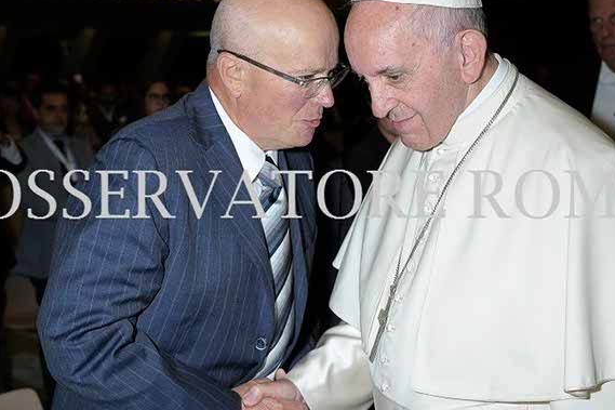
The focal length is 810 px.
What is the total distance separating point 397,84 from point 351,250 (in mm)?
658

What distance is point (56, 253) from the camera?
72.9 inches

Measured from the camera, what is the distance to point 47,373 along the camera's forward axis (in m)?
4.68

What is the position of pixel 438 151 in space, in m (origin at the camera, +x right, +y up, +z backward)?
(0.34, 0.14, -2.07)

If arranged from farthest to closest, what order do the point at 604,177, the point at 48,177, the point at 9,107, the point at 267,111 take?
the point at 9,107
the point at 48,177
the point at 267,111
the point at 604,177

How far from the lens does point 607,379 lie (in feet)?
5.39

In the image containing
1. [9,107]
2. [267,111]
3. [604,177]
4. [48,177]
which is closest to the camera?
[604,177]

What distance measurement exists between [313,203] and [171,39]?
1909 centimetres

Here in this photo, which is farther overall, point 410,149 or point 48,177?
point 48,177

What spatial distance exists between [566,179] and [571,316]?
0.29 meters

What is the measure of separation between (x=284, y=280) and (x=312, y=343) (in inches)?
16.0

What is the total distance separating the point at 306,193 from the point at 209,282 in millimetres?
583

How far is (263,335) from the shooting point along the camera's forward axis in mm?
2006

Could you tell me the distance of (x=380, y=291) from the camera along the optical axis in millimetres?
2101

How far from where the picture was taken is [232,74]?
6.64 feet

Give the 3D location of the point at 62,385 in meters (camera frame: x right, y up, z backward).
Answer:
(-0.58, -0.43, -1.93)

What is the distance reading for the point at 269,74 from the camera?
198 cm

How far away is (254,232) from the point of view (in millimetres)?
1962

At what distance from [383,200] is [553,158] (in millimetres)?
613

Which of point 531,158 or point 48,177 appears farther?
point 48,177

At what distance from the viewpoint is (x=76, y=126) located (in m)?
5.92

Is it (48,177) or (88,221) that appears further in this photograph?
(48,177)

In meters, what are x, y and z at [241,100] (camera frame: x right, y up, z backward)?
(-0.17, 0.27, -2.04)
